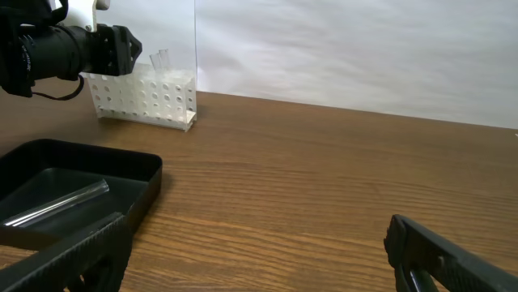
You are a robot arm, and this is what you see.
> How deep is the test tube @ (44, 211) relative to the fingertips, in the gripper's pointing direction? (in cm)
15.7cm in the pointing direction.
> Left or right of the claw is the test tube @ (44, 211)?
Looks like left.
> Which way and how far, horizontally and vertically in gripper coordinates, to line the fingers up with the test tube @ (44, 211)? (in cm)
It's 25.2cm to the left and 13.6cm down in the gripper's frame.
